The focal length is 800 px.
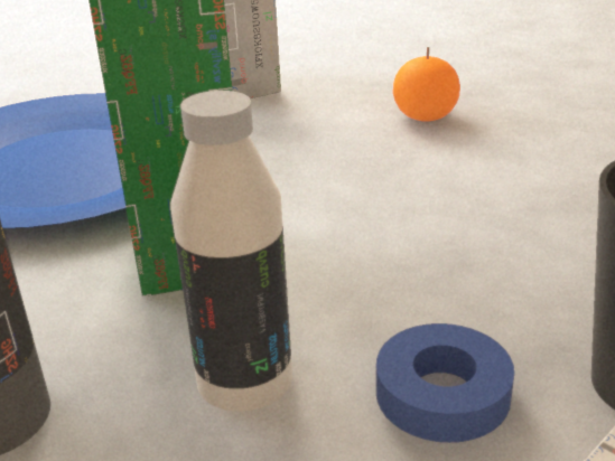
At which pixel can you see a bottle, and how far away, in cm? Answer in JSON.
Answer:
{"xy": [231, 256], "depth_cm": 35.6}

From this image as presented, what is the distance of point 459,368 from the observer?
41.5 centimetres

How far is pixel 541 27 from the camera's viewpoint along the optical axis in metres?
0.94

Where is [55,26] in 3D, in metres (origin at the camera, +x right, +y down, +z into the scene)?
(-0.314, -0.254, 1.008)

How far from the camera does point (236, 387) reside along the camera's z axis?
395 mm

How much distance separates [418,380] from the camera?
38.9 centimetres

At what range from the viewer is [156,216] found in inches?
18.43

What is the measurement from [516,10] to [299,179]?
52.8 cm

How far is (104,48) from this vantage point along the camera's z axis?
414 mm

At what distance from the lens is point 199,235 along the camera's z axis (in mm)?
353

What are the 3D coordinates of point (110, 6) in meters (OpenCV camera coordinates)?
(-0.099, -0.112, 0.405)

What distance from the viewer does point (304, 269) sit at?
513 mm
